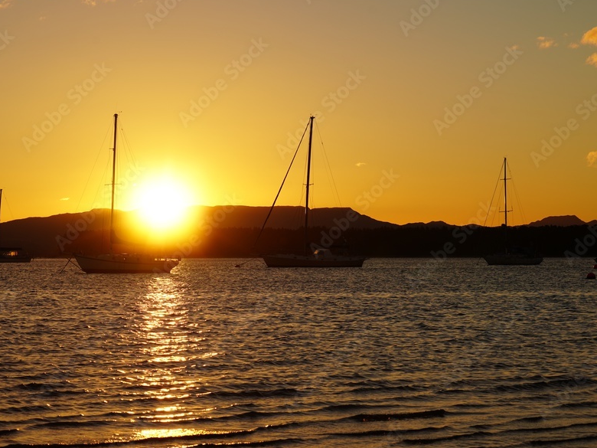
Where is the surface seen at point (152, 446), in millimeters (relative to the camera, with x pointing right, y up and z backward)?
(-2644, -4028, -14135)

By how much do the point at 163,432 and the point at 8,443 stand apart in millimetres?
2870

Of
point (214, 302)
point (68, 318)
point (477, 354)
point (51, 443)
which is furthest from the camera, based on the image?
point (214, 302)

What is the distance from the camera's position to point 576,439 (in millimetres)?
15045

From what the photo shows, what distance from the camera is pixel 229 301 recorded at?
59726 millimetres

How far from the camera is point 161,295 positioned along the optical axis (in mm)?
67006

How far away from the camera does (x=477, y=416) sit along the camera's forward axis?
1708cm

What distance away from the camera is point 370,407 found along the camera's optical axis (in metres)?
18.0

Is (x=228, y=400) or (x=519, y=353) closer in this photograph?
(x=228, y=400)

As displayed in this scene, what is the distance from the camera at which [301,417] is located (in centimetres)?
1673

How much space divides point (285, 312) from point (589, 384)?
2749cm

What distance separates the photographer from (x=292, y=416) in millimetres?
16820

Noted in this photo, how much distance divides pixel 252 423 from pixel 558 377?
1024cm

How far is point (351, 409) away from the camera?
1776cm

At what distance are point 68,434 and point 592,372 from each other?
15529 millimetres

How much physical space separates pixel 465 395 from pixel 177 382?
25.1 ft

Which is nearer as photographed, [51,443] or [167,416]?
[51,443]

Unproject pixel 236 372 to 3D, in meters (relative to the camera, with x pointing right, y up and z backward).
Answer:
(-1.82, -4.39, -23.15)

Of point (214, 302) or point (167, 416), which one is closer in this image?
point (167, 416)

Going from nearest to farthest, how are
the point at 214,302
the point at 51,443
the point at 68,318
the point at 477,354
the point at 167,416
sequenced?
the point at 51,443 → the point at 167,416 → the point at 477,354 → the point at 68,318 → the point at 214,302

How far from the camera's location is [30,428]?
15.3 metres

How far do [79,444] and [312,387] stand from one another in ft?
25.7

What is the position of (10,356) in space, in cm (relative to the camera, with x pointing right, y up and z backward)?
(-983, -452, -2646)
